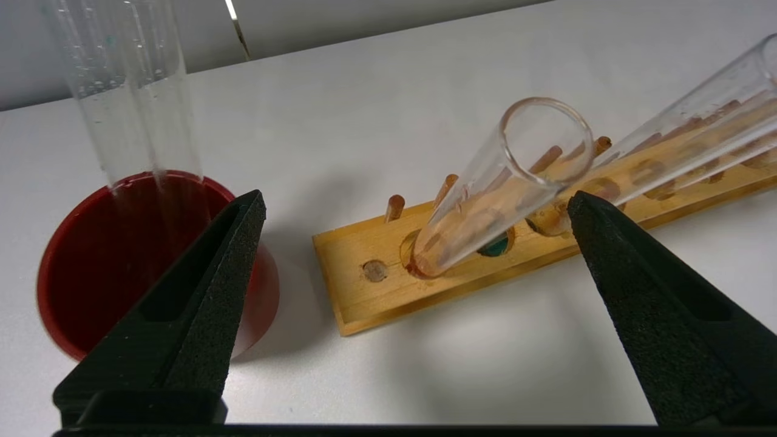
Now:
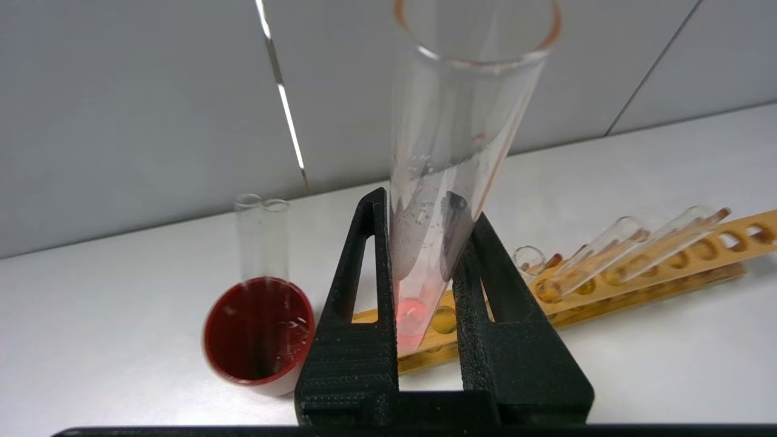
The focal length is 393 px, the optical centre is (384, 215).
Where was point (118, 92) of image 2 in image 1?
out of view
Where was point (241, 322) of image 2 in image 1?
[124, 255]
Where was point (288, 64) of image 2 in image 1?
out of view
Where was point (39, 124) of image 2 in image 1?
out of view
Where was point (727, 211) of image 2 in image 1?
out of view
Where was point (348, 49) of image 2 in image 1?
out of view
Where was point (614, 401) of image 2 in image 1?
hidden
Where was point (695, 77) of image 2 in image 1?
out of view
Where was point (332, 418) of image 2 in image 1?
on the gripper
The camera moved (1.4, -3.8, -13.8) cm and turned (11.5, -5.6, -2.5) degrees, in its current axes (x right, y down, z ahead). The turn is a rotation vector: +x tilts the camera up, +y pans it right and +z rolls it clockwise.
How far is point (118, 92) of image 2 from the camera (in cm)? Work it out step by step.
Same point in image 1: out of view, so can't triangulate
Estimated depth ~ 30.6 cm
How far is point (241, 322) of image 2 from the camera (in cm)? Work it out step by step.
Same point in image 1: (124, 255)
Lens distortion: small
Corrected for the turn = (124, 255) rotated by (-11.5, 5.6, 2.5) degrees = (165, 322)
Parallax in x = 165 - 241 = -76 px
Pixels from centre = 165 - 384 = -219 px
Depth = (focal length * move right - pixels from centre * move ahead) / parallax = (393 * 1.4 - (-219) * (-13.8)) / (-76) = (550.2 - 3022.2) / (-76) = -2472 / (-76) = 32.5 cm
